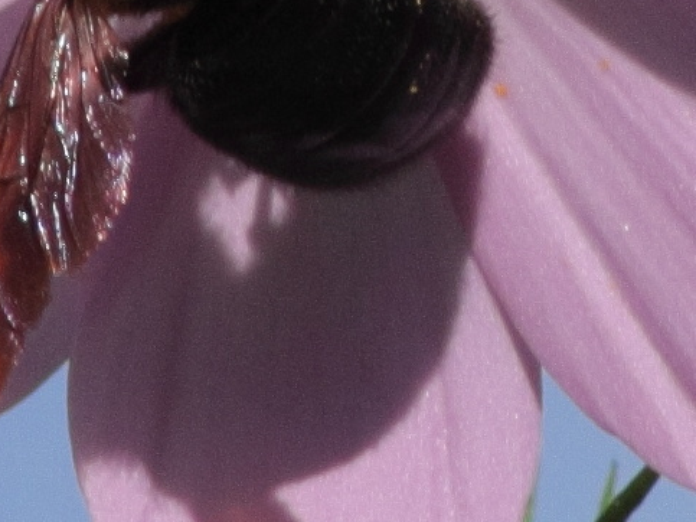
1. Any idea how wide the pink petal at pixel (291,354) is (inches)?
0.8 inches
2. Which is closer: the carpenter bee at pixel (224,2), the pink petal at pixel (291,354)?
the carpenter bee
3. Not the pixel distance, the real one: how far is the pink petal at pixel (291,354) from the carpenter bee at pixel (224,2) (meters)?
0.026 meters
